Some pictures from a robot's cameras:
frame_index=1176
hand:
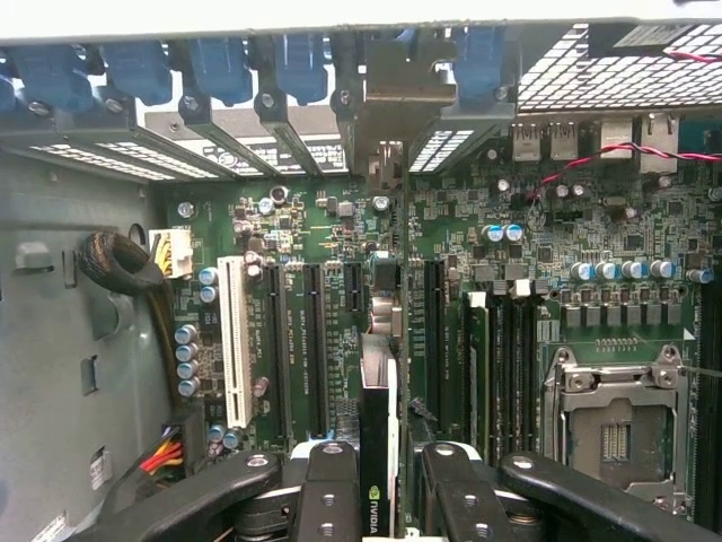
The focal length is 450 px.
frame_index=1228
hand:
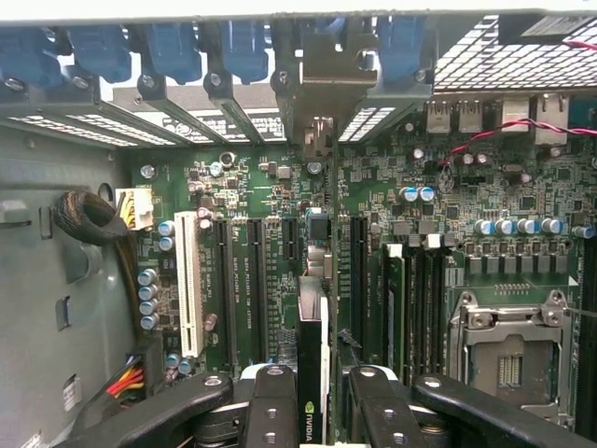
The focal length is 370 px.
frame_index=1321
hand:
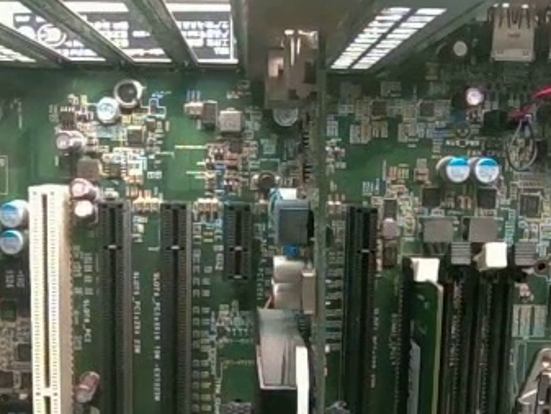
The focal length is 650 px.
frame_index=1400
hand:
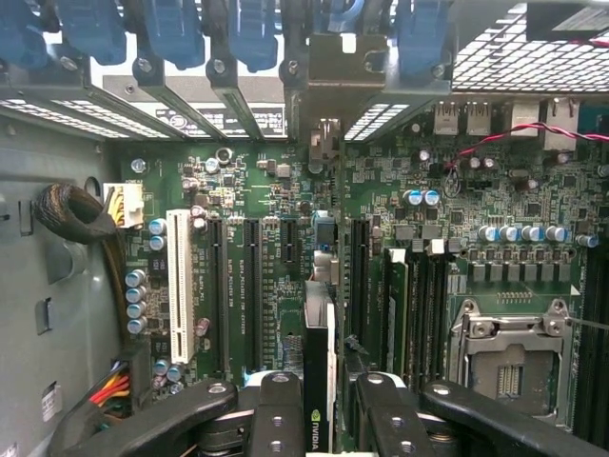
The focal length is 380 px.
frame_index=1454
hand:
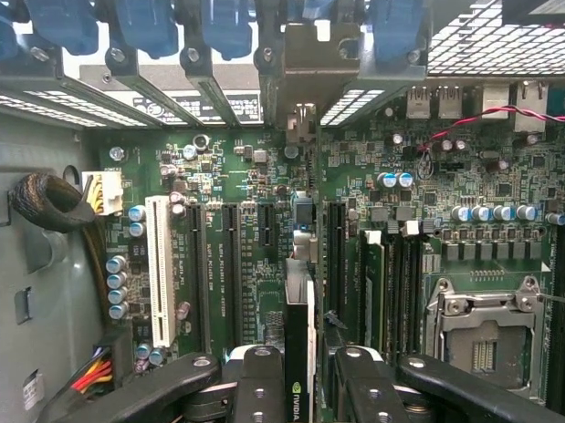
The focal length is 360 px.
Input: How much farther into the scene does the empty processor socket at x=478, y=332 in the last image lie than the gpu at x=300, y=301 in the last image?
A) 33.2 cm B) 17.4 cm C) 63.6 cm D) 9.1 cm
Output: D
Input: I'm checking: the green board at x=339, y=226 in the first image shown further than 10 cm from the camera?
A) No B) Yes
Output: B
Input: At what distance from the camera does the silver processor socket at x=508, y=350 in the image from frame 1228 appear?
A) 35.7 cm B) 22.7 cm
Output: B
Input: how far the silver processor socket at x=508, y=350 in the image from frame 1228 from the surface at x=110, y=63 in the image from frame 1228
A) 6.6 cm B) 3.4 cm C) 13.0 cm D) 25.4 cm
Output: D
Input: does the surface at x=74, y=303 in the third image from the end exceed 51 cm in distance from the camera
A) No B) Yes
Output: A
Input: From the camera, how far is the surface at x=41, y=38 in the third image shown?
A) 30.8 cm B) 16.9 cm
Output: B
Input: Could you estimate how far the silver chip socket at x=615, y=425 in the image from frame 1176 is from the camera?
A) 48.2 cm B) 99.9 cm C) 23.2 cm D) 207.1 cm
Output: C
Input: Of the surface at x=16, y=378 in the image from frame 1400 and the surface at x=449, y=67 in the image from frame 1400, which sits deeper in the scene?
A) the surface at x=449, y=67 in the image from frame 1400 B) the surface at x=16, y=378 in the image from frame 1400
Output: B
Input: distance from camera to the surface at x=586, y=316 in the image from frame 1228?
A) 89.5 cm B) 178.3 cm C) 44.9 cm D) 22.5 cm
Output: D
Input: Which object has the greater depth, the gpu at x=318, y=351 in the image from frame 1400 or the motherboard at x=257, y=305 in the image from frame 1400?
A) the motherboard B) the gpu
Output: A
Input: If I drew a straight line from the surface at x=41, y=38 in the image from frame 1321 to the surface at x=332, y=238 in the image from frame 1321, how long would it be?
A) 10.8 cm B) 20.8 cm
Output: A
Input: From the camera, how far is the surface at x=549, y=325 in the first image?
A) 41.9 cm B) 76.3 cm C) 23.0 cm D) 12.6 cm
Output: C
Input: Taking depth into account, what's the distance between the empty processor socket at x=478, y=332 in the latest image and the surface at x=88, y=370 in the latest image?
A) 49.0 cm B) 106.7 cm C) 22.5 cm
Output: C
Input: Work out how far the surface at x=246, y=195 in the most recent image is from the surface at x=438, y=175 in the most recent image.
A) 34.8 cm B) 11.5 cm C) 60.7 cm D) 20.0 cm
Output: B
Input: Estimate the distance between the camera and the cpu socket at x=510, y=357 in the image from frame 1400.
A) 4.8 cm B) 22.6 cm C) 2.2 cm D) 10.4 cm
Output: B
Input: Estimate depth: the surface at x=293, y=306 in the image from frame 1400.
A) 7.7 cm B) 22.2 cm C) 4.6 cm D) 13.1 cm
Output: B
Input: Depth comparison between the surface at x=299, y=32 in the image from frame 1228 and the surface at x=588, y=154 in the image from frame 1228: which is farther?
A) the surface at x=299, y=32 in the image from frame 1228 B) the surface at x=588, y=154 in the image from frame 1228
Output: B
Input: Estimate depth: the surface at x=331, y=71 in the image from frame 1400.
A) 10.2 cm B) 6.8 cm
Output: A
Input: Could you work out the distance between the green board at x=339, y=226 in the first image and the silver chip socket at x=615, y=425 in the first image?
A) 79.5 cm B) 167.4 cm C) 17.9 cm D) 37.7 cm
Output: C
